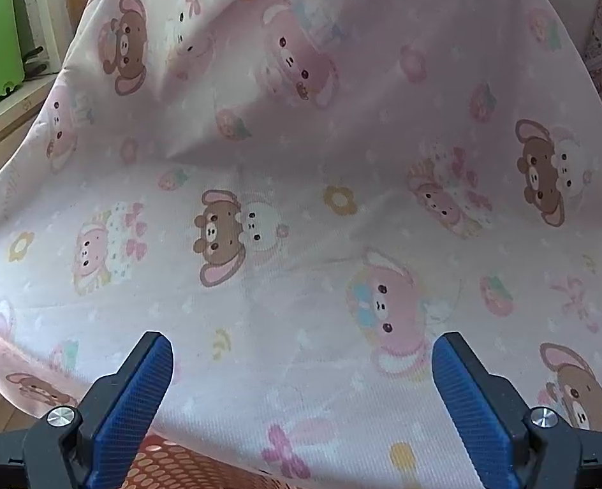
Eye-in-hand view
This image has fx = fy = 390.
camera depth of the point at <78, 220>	287 mm
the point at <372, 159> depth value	302 mm
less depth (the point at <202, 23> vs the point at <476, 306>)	the point at <476, 306>
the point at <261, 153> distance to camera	317 mm
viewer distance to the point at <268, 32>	254 mm
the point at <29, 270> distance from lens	247 mm
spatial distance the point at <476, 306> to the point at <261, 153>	204 mm
